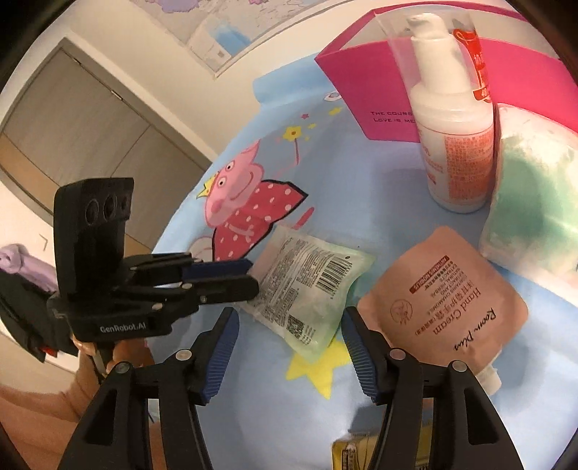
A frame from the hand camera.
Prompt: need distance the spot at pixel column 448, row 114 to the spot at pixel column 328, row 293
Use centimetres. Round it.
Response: About 11 centimetres.

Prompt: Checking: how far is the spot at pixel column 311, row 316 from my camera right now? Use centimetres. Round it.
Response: About 13 centimetres.

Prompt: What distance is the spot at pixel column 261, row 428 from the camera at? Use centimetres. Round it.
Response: About 11 centimetres.

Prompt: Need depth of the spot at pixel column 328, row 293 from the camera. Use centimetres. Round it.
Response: About 12 centimetres.

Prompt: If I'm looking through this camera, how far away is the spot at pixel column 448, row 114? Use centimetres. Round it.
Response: About 6 centimetres.

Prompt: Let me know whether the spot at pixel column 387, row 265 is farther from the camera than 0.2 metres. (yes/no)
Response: No.

